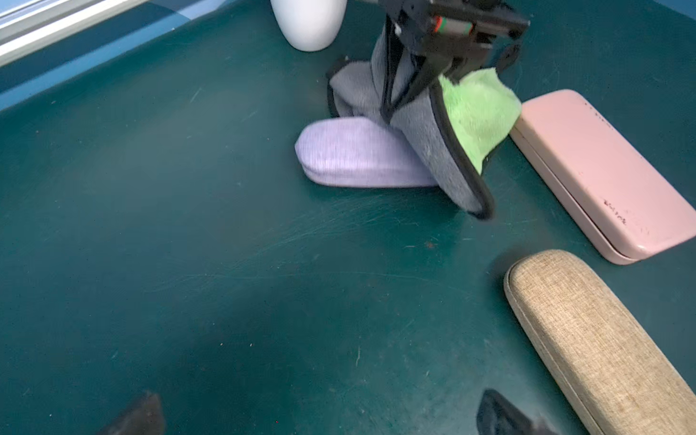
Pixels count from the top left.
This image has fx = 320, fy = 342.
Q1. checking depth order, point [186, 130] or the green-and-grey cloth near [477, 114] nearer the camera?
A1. green-and-grey cloth near [477, 114]

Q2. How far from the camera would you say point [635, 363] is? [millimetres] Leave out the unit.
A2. 227

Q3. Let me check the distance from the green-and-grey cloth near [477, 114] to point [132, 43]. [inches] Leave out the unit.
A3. 16.3

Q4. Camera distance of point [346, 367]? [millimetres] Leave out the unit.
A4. 247

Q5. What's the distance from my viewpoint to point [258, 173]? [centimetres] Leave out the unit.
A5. 30.7

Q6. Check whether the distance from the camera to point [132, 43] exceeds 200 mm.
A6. Yes.

